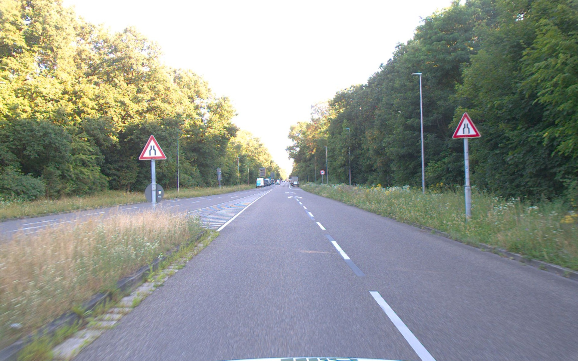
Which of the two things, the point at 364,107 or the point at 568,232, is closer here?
the point at 568,232

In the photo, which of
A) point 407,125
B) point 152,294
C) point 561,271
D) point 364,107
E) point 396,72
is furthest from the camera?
point 364,107

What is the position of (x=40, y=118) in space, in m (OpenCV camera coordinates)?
(-21.45, -4.81, 41.15)

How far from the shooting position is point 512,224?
497 inches

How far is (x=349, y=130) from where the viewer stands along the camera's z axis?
70.9 m

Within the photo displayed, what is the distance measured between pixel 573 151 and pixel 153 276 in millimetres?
13462

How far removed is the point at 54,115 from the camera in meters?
41.3

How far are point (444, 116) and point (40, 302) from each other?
113 feet

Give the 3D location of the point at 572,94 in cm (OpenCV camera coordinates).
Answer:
(836, -238, 1461)

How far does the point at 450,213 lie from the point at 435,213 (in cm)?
126

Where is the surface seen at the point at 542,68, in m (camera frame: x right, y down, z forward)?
(8.59, -3.60, 16.79)

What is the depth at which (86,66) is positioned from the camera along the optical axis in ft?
182

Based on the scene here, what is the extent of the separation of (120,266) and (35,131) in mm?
37747

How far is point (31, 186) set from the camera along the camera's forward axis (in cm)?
3840

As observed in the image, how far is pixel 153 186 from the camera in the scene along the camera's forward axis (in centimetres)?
6636

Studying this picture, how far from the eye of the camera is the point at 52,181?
42487mm

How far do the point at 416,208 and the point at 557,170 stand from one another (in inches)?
218

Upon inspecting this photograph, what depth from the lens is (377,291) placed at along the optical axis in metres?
6.86

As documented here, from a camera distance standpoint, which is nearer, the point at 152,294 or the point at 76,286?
the point at 76,286

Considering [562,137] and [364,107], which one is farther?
[364,107]

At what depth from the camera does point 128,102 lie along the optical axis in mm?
51985

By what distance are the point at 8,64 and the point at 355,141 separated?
43.3m

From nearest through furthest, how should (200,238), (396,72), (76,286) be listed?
1. (76,286)
2. (200,238)
3. (396,72)
